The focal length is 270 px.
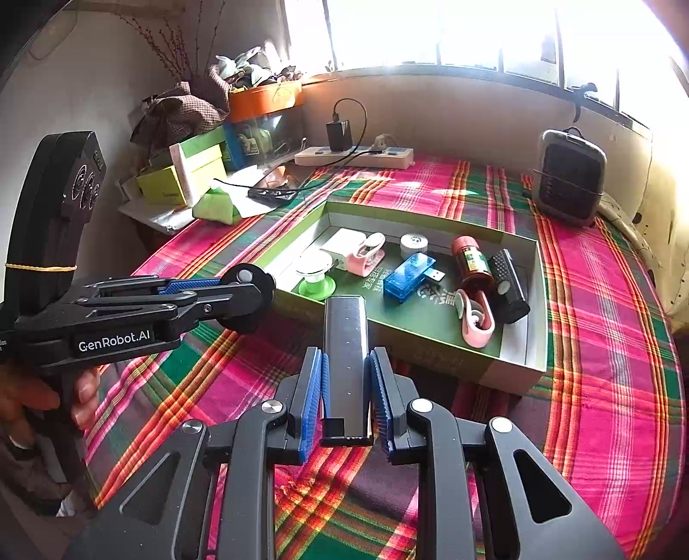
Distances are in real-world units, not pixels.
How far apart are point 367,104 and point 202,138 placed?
0.41 m

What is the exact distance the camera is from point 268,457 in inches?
2.43

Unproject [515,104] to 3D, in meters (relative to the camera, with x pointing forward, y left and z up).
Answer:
(0.357, -0.355, 0.379)

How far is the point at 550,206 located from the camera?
296 millimetres

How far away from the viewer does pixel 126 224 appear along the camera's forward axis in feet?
2.81

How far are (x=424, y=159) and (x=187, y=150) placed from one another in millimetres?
533

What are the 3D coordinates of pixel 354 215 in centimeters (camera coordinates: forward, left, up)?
(29.7, -1.4, 8.5)

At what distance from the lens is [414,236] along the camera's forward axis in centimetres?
25.4

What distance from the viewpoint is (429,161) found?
49.0cm

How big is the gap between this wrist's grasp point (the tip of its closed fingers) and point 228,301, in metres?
0.07

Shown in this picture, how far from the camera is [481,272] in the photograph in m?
0.19

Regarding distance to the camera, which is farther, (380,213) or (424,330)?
(380,213)

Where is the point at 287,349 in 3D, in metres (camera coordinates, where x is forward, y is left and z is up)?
(0.202, 0.044, -0.047)

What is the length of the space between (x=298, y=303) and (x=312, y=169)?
38.5 centimetres

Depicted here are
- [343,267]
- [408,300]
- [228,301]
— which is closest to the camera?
[228,301]

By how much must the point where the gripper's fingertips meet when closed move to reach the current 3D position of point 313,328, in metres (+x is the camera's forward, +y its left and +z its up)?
(0.081, 0.024, 0.005)

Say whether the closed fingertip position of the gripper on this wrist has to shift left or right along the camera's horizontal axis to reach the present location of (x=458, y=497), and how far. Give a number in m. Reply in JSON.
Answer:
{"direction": "right", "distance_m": 0.025}

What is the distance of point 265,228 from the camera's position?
0.35 m

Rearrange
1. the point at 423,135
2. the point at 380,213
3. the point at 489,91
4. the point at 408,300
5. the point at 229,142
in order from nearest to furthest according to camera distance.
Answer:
the point at 408,300 < the point at 380,213 < the point at 489,91 < the point at 423,135 < the point at 229,142

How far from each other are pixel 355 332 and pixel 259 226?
0.930 ft

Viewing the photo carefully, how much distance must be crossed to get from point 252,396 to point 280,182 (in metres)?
0.37

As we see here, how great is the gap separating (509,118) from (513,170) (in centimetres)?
11.8

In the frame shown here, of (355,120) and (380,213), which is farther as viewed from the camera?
(355,120)

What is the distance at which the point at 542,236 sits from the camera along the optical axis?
10.61 inches

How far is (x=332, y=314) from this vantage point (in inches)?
5.28

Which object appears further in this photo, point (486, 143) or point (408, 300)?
point (486, 143)

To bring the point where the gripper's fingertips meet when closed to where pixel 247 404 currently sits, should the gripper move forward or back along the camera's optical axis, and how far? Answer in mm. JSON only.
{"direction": "forward", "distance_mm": 41}
